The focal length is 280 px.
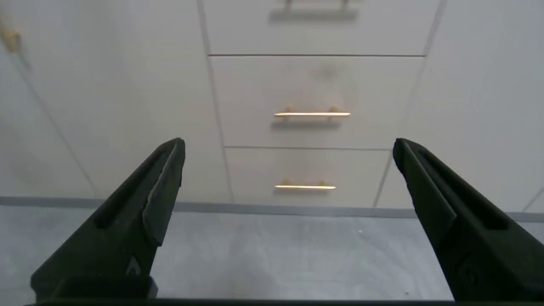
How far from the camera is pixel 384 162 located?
71.9 cm

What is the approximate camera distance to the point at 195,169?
0.759m

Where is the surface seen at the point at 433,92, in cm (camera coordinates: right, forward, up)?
(34.2, 58.2, 12.4)

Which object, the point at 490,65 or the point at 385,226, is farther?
the point at 385,226

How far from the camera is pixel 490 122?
635 millimetres

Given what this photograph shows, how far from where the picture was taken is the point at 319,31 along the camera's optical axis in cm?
50.3

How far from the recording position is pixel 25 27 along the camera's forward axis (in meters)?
0.520

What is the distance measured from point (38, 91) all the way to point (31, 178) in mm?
358

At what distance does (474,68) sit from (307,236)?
563 mm

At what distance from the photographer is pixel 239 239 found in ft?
2.549

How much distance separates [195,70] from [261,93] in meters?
0.142

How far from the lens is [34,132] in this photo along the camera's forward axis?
697 mm

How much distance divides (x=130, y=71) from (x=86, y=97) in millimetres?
139

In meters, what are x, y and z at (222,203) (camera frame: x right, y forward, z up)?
(-0.151, 0.868, -0.163)

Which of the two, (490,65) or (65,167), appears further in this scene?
(65,167)

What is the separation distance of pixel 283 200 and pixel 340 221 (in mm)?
182

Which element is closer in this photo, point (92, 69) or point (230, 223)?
point (92, 69)

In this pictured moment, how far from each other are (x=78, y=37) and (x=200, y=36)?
0.773 ft

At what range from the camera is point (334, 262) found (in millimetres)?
747

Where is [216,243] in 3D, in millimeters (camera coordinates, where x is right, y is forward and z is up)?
(-150, 767, -255)

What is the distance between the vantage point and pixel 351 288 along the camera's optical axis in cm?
70.1
